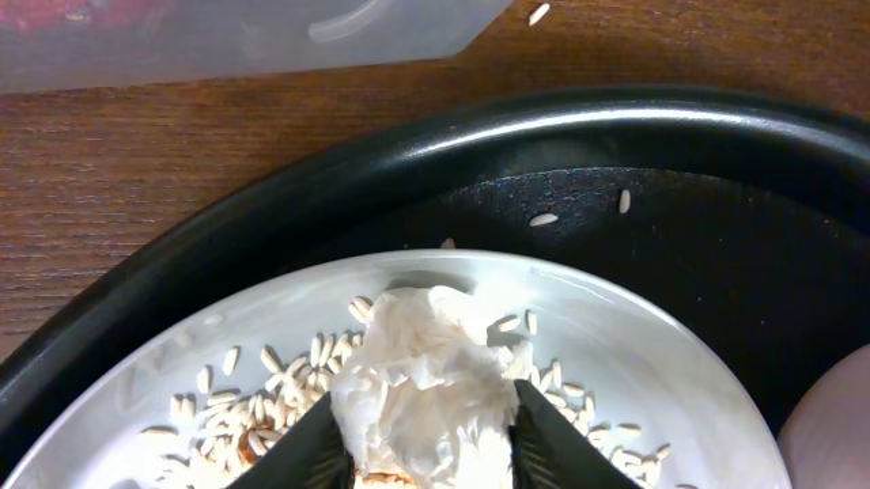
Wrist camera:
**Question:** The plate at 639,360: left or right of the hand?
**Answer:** Right

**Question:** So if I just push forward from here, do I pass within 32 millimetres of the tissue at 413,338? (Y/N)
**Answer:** Y

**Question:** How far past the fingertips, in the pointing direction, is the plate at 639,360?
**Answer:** 0.015 metres

